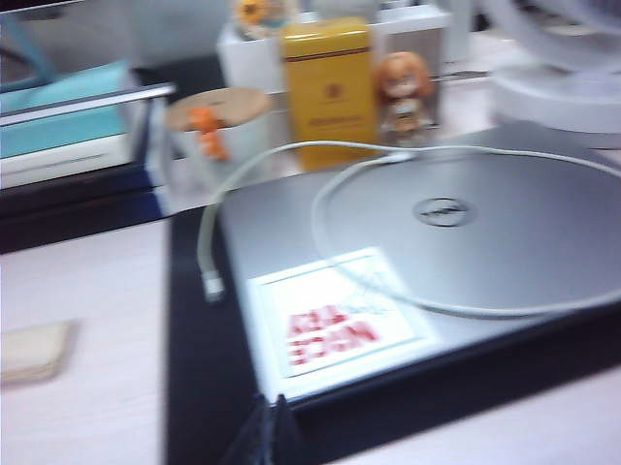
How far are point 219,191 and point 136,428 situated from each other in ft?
0.809

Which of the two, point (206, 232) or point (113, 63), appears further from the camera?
point (113, 63)

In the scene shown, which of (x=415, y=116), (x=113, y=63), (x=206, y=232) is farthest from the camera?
(x=113, y=63)

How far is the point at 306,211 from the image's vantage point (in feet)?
1.172

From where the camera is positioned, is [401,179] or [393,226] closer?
[393,226]

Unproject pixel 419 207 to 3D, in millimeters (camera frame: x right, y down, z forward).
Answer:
(81, -18, 345)

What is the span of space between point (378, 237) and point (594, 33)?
0.337 metres

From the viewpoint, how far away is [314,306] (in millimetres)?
269

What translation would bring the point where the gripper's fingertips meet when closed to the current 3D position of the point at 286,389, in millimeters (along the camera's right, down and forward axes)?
(-6, 44, 129)

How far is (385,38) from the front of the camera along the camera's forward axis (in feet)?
1.497

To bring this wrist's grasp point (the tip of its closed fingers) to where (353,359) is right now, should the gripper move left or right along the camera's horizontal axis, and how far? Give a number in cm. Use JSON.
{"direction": "right", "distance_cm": 2.9}

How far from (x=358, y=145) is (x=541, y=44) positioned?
23.0 centimetres

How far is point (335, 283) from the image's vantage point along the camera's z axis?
0.931 feet

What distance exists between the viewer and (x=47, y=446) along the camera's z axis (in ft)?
0.780

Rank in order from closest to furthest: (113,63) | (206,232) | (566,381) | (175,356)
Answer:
(566,381) < (175,356) < (206,232) < (113,63)

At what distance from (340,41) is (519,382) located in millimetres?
311

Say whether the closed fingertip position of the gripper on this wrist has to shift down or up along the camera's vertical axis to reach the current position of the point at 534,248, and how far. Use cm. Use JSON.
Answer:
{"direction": "up", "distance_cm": 2.6}

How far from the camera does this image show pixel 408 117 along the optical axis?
0.456 metres

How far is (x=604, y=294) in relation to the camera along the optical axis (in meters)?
0.256

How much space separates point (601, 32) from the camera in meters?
0.402

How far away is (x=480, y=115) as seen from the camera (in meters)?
0.539

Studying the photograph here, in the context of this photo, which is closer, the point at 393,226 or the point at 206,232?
the point at 393,226

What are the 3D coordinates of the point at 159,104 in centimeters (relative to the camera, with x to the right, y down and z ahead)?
(-18.9, -15.4, 53.5)

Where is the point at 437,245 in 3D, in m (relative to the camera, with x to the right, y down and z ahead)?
(0.084, 0.010, 0.305)

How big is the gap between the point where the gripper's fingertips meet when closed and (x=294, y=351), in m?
0.151

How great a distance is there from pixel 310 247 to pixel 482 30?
76.8cm

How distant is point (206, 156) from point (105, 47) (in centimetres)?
30.9
